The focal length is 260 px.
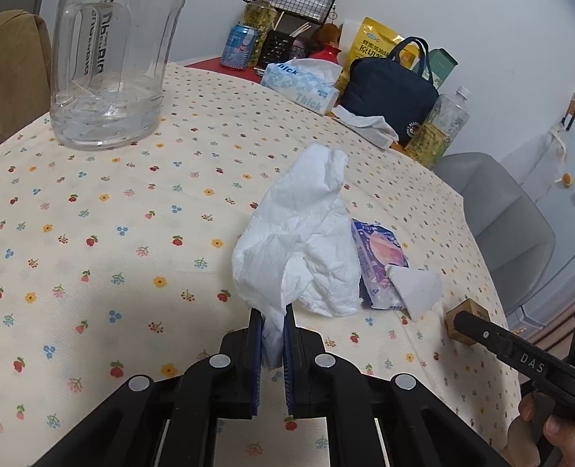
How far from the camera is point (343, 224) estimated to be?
123mm

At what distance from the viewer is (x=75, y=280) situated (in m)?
0.11

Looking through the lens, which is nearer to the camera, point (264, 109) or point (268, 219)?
point (268, 219)

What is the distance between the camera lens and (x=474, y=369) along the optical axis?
18.4cm

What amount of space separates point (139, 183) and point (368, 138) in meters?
0.43

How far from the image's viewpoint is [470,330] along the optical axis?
0.544 ft

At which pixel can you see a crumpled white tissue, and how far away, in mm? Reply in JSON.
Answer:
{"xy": [304, 244], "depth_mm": 113}

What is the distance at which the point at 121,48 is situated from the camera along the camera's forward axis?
0.14 meters

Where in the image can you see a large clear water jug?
(112, 58)

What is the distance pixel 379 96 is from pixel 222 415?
65.7 cm

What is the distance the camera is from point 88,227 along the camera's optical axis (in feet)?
0.43

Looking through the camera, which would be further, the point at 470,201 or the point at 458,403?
the point at 470,201

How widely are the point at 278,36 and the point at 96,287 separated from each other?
0.77 metres

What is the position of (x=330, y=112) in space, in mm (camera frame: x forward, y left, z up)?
(535, -100, 269)

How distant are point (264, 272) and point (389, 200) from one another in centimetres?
26.7

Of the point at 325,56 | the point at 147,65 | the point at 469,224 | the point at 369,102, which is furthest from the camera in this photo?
the point at 469,224

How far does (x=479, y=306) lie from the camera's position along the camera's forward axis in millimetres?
198

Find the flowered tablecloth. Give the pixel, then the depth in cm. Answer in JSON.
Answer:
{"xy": [98, 236], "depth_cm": 13.1}

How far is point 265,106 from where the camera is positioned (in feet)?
1.26

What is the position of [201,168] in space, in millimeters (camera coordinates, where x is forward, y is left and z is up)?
(212, 73, 56)
